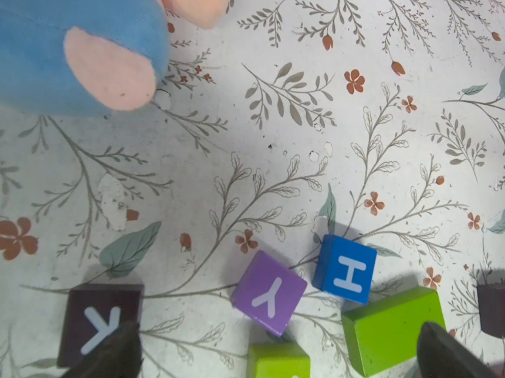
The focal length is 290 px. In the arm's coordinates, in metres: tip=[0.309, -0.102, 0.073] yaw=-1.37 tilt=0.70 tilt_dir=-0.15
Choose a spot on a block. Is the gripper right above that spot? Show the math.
Block: pixel (267, 296)
Spot straight below the gripper: (257, 300)
Offset right in the image ≈ 0.005 m
Offset up in the image ≈ 0.001 m
Image right, in the arm's axes = (cos(yaw), sin(yaw)) = (cos(-1.37), sin(-1.37)) = (0.199, -0.980)
Image up, in the arm's axes = (-sin(yaw), cos(yaw)) = (0.980, 0.199)
Move = offset right × image right + offset up × image up = 0.005 × (0.199, -0.980) + 0.001 × (0.980, 0.199) = (0.002, -0.005) m
Goal = tip + move = (0.309, -0.102) + (0.002, -0.005) = (0.311, -0.107) m
Length of the move = √(0.002² + (-0.005)²) = 0.005 m
Lined up (within 0.02 m)? 0.005 < 0.02, so yes
